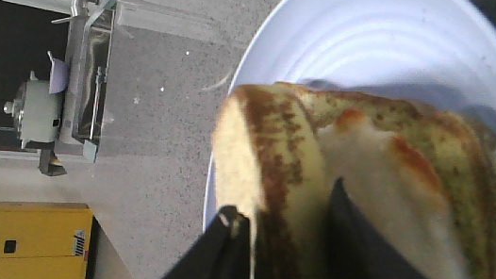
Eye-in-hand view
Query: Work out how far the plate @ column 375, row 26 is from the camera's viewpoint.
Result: approximately 19.8 centimeters
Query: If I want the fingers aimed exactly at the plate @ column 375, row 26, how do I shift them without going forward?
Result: right by 3.8 centimeters and up by 3.5 centimeters
